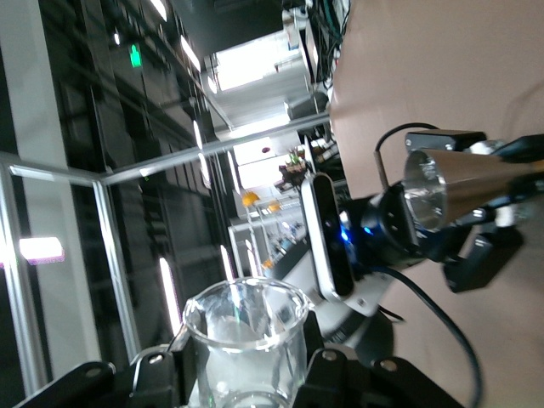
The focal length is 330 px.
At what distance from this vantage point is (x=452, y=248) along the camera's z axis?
0.764 feet

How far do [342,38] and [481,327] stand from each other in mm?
763

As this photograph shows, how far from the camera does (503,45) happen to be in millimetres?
308

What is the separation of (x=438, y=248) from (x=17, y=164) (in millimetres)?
1358

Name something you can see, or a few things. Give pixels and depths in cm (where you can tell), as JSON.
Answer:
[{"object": "glass cup", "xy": [246, 336]}, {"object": "jigger", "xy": [450, 186], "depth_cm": 17.3}]

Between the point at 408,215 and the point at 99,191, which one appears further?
the point at 99,191

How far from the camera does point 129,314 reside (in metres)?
1.54

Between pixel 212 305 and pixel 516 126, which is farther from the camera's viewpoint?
pixel 516 126

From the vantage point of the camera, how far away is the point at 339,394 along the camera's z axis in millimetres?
88

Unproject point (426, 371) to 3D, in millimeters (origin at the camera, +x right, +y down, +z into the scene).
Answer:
(416, 454, 889)

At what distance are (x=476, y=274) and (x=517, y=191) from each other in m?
0.07

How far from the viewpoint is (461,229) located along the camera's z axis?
22.4 cm

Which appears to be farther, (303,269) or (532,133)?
(532,133)

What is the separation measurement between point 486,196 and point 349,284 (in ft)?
0.35

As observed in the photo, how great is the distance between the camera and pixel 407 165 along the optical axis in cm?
20.1

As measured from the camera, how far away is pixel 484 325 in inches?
19.11

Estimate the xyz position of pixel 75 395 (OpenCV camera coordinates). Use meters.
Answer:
(-0.057, 0.055, 0.094)

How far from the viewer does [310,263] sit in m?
0.28
